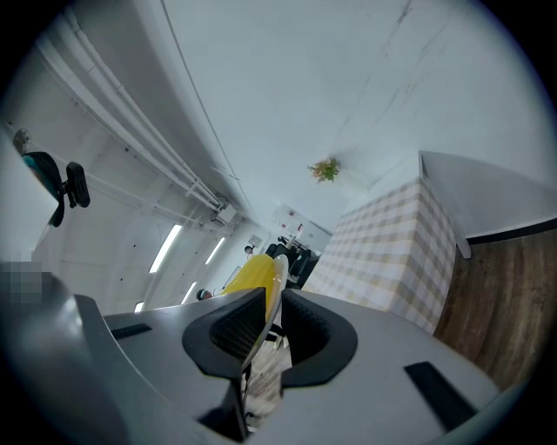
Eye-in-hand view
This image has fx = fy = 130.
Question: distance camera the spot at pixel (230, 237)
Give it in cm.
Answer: Roughly 426.9 centimetres.

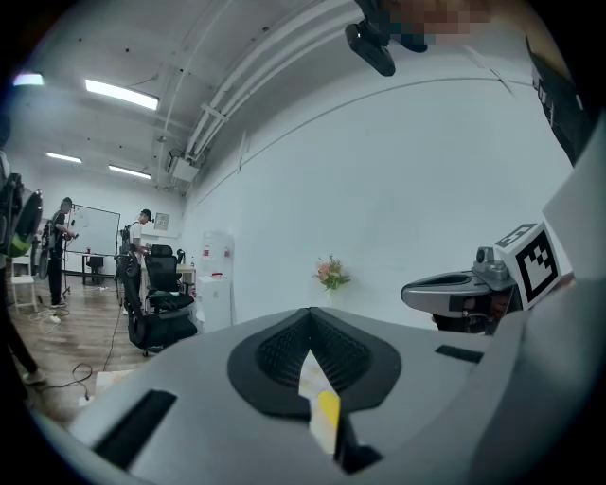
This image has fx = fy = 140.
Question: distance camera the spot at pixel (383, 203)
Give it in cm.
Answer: Roughly 58.2 centimetres.

